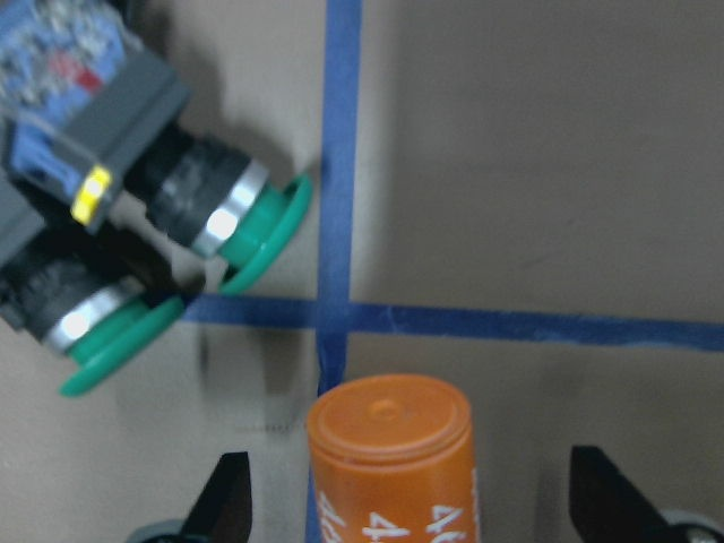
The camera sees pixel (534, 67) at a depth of 152 millimetres.
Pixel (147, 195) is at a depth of 126 millimetres.
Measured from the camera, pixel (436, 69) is 151 millimetres away.
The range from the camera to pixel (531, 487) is 182 millimetres.
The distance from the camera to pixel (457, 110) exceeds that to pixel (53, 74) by 42 millimetres.
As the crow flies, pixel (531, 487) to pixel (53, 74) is 185 millimetres.
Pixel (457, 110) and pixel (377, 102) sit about 24 millimetres from each other.
